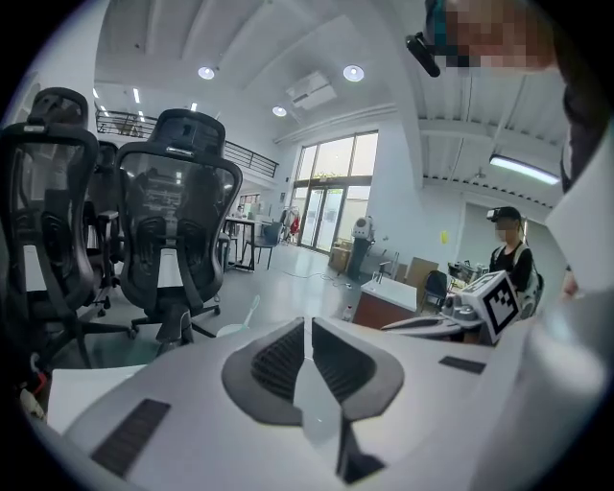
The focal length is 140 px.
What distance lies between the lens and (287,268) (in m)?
2.646

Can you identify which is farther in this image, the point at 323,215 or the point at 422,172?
the point at 323,215

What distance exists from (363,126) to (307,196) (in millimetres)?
2989

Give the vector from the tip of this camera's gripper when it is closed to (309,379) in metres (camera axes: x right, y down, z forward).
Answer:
(-0.005, 0.260, 0.161)

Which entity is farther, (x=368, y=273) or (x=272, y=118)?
(x=272, y=118)

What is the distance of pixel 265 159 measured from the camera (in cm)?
544.4

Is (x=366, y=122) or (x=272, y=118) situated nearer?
(x=366, y=122)

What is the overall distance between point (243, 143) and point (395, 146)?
524.0 centimetres

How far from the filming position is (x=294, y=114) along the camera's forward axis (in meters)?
4.170

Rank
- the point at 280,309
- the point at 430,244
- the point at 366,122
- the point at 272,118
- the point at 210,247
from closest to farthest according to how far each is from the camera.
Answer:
1. the point at 210,247
2. the point at 280,309
3. the point at 430,244
4. the point at 366,122
5. the point at 272,118

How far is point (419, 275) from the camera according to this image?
2768 millimetres

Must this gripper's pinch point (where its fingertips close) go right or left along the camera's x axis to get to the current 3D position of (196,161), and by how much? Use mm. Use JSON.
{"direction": "left", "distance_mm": 402}

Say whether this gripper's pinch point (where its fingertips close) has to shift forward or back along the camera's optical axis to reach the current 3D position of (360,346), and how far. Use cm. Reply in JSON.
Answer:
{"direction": "back", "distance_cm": 4.7}

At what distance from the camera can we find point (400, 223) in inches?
119.73

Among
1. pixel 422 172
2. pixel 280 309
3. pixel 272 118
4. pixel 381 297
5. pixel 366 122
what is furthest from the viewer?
pixel 272 118

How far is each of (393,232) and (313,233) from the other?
259.4 cm

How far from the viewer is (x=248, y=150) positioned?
485.4 centimetres

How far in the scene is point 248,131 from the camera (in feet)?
14.961

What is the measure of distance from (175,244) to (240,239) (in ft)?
6.776

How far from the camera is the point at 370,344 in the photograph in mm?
62

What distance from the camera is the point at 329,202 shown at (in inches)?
182.44

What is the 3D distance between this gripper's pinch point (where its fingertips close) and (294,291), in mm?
1780

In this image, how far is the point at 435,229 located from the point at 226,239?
12.424 feet

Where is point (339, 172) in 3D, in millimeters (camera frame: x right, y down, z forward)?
(1015, -2437, 4368)

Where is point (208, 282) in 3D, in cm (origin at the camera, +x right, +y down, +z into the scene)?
(-46.3, 16.7, 58.9)

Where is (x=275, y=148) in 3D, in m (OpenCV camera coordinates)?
(-1.409, -4.328, 5.562)

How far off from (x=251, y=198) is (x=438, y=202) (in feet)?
21.095
